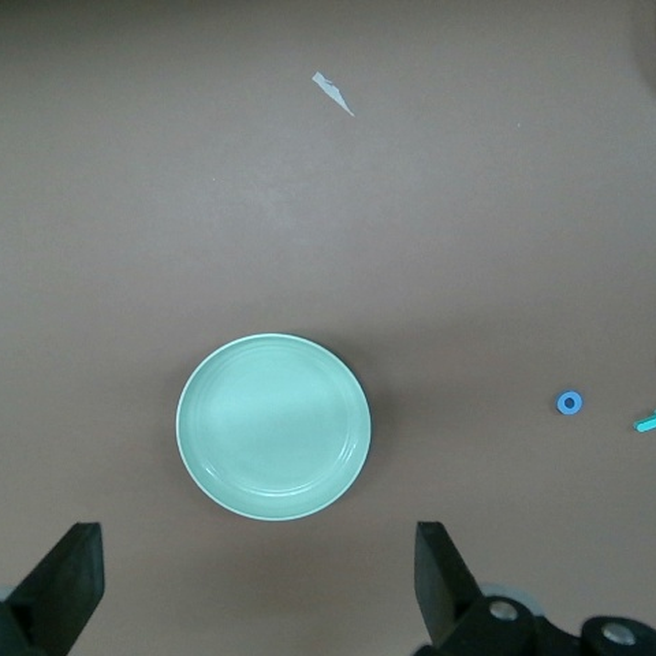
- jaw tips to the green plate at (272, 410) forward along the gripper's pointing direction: 39 cm
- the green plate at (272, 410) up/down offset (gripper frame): down: 5 cm
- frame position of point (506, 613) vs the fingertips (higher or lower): lower
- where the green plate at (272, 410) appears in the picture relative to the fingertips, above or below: above
